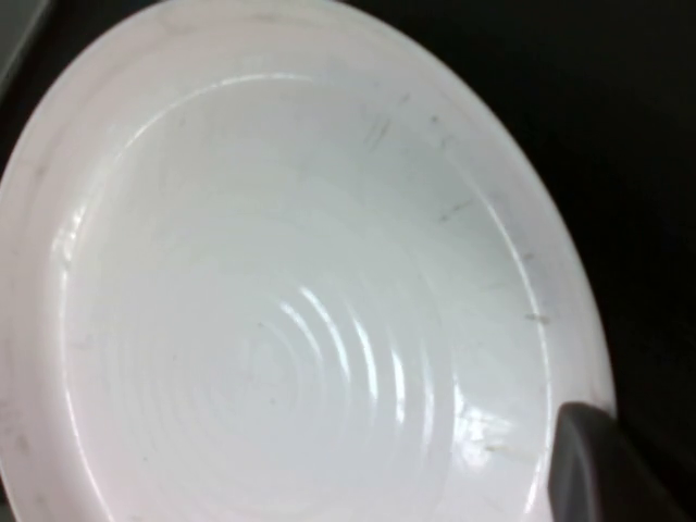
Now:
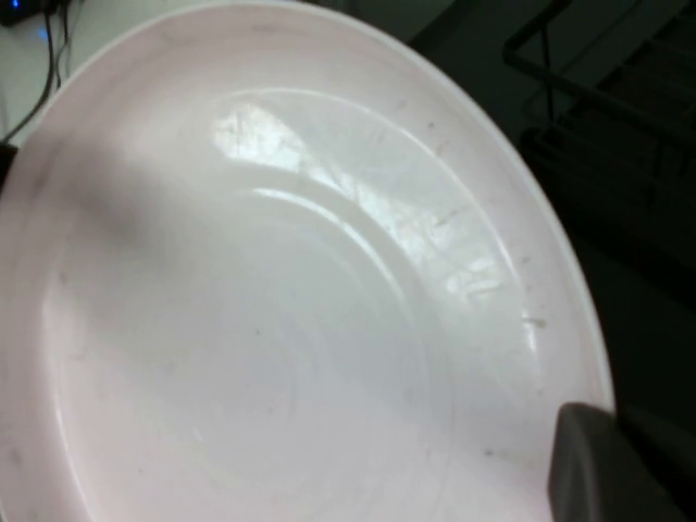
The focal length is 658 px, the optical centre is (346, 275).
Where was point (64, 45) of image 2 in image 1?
out of view
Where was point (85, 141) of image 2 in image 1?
out of view
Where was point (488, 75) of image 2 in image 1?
out of view
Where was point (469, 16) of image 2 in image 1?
out of view
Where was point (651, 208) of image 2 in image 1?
out of view
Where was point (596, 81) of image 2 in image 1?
out of view
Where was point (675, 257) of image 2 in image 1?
out of view
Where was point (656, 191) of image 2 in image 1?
out of view
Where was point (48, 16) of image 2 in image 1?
out of view
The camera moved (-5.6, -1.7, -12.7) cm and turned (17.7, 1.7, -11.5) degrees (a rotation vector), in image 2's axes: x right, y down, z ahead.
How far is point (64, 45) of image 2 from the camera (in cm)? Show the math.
Same point in image 1: out of view, so can't triangulate
Depth by eye ≈ 68.9 cm
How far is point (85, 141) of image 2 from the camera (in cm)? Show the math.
Same point in image 1: out of view, so can't triangulate
Depth by eye ≈ 17.9 cm
